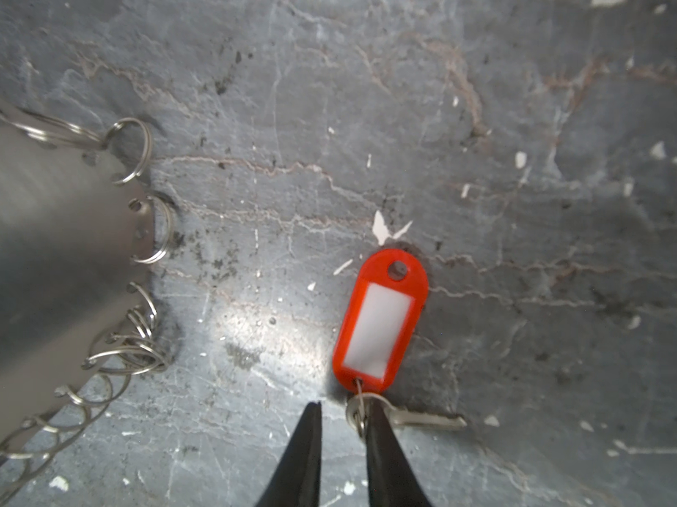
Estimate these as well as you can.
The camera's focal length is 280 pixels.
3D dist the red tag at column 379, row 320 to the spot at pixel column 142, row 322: 3.6 inches
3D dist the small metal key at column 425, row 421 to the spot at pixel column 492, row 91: 3.9 inches
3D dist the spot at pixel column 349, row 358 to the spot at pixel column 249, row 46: 3.9 inches
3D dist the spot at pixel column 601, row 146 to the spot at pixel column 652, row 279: 1.4 inches
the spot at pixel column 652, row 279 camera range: 3.0 inches
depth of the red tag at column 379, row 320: 3.7 inches
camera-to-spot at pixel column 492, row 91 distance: 3.0 inches
